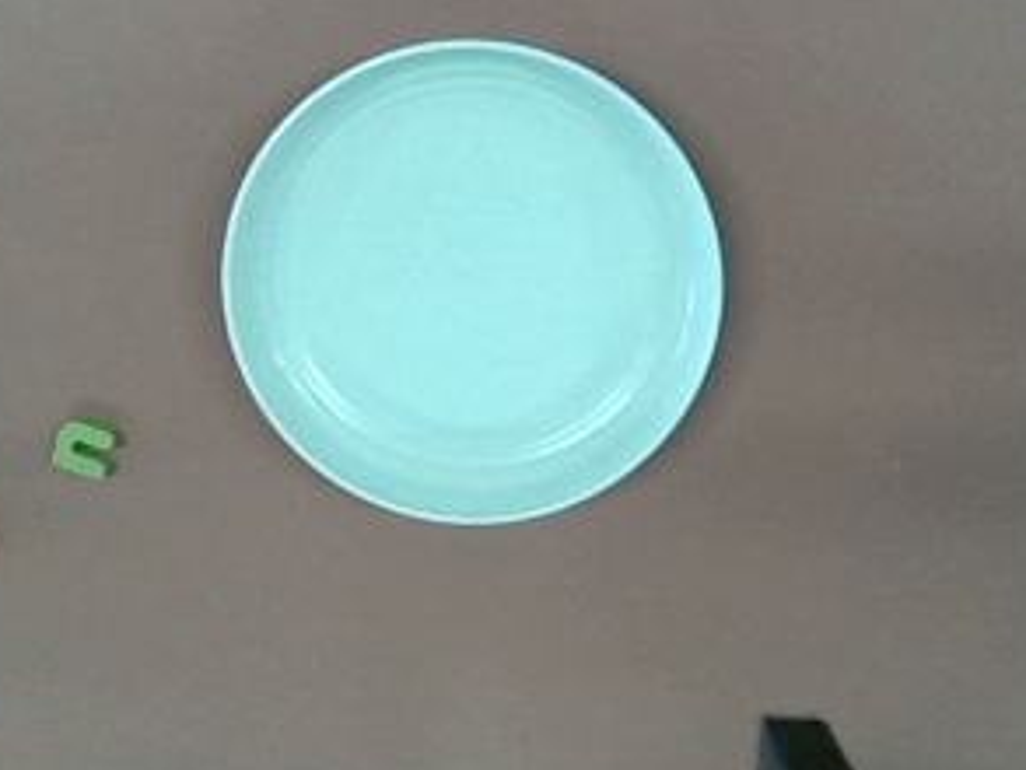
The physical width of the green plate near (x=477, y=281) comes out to 200 millimeters.
